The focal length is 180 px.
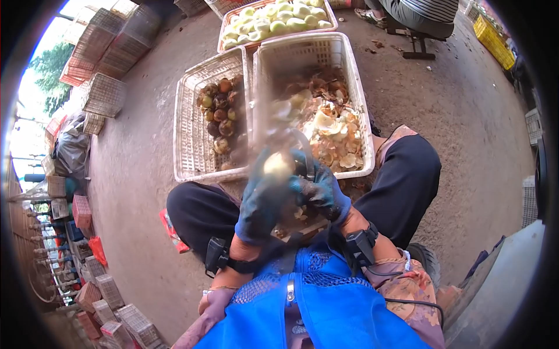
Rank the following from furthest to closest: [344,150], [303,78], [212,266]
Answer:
[303,78], [344,150], [212,266]

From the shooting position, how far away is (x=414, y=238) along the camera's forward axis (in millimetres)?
602

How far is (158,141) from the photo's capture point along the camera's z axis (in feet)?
3.260

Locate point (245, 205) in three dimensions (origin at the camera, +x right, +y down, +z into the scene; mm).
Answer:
(-53, 46, 300)

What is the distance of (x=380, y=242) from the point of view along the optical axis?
28.0 cm

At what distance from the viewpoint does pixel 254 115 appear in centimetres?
53.3

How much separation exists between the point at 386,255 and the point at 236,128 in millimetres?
793

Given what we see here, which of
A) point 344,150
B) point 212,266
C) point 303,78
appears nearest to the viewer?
point 212,266

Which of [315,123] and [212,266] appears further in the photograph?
[315,123]

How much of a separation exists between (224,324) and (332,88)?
0.750 m

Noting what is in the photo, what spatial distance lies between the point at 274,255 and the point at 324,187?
0.256 metres

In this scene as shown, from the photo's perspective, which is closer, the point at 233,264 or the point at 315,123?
the point at 233,264

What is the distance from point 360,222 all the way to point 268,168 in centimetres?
19.3

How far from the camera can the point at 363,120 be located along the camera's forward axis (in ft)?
1.419

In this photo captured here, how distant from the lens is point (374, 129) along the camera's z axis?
1.914 feet

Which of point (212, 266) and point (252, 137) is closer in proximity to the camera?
point (212, 266)

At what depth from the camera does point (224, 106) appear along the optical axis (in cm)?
77.6

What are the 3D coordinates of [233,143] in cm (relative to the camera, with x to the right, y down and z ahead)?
(-21.0, -17.1, 84.4)

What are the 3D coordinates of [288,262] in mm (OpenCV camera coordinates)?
(23, 163, 320)

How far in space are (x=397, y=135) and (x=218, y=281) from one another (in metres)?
0.558

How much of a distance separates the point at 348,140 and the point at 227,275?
1.627ft

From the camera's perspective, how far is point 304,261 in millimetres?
325

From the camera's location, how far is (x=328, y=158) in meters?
0.498
